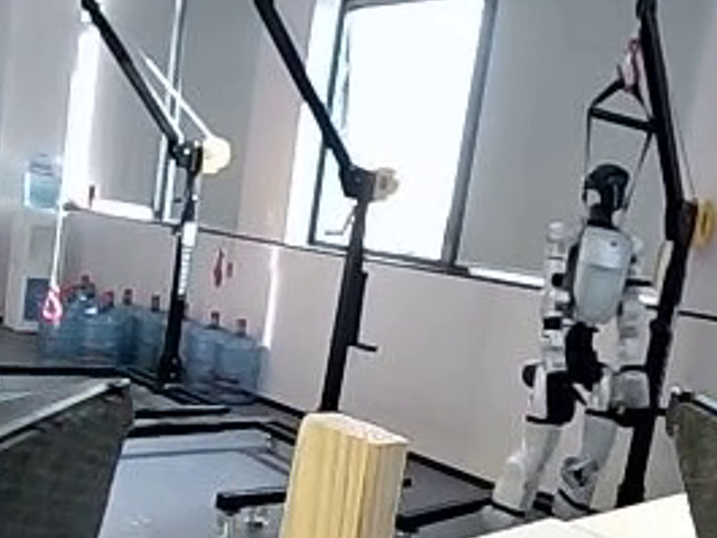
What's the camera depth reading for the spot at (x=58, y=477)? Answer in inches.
Around 3.3 in
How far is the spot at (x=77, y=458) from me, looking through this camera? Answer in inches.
Around 3.4 in
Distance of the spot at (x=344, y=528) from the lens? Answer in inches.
Around 6.9 in
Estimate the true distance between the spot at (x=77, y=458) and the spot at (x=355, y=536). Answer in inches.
Around 3.9 in
